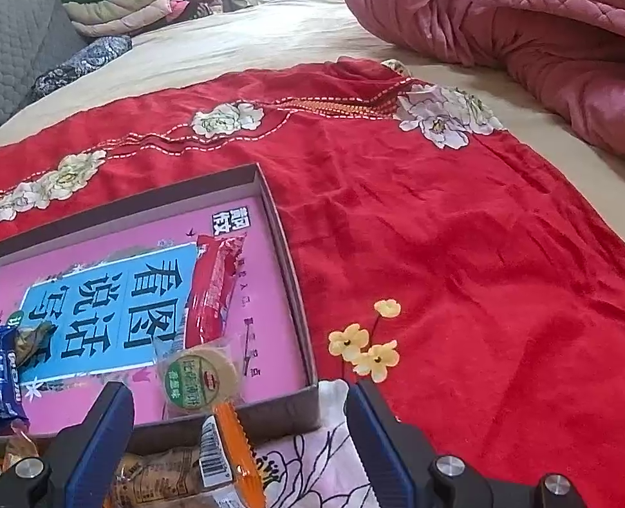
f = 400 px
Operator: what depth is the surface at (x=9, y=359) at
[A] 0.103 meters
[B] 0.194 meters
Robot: [B]
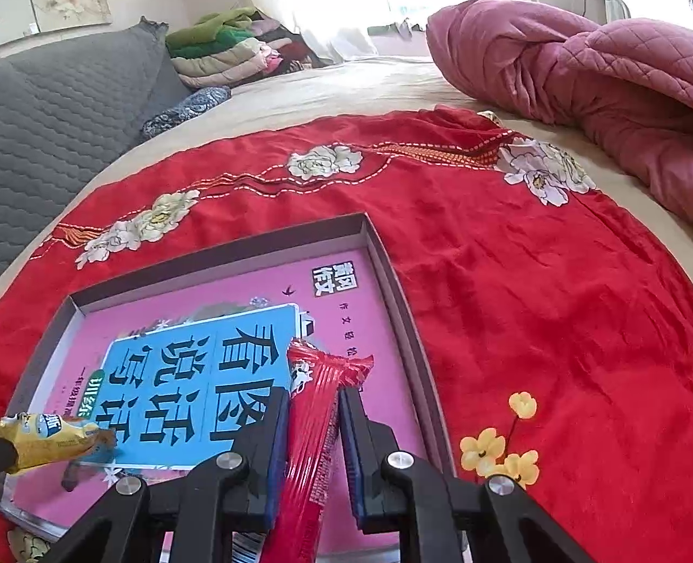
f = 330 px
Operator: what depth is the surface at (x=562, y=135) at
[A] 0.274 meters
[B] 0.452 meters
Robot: [B]
